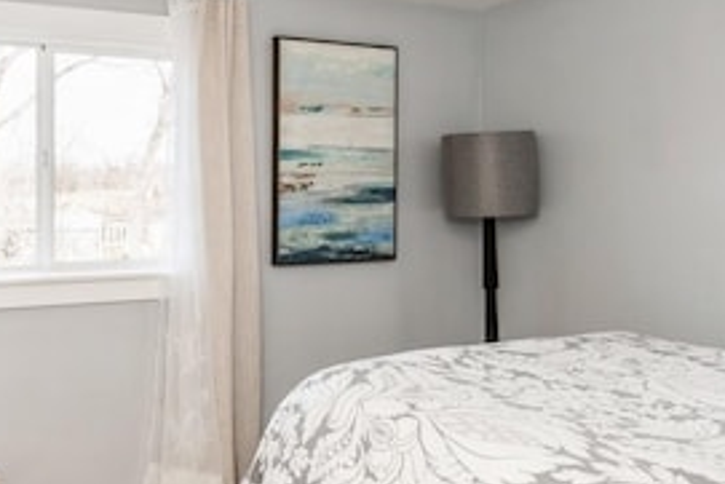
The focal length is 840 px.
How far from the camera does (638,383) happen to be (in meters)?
2.83

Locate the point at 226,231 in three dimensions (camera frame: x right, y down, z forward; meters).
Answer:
(-0.61, -0.05, 3.68)

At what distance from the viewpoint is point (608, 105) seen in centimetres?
414

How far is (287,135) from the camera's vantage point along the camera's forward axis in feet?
13.2

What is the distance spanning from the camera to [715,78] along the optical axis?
3.72 metres

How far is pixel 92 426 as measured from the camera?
3.55 meters

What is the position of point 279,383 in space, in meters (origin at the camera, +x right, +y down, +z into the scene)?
(-0.41, 0.67, 4.09)

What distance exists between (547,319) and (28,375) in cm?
254

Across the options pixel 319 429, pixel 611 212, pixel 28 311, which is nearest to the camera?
pixel 319 429

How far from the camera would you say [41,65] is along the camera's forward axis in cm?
339

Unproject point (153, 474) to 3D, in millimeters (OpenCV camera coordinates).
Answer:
(-916, 1015, 3655)

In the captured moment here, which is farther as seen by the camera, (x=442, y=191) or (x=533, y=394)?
(x=442, y=191)

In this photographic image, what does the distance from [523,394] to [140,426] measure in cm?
179

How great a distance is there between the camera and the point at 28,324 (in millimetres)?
3337

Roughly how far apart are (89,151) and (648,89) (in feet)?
8.03

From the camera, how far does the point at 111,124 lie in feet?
11.8

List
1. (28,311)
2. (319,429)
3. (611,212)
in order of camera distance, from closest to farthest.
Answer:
(319,429)
(28,311)
(611,212)

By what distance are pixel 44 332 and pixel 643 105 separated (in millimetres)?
2771

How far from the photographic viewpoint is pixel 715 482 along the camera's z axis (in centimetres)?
201

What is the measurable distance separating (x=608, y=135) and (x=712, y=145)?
499 millimetres

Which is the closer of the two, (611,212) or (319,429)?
(319,429)

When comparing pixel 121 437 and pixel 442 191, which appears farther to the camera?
pixel 442 191

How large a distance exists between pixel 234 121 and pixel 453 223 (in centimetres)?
150
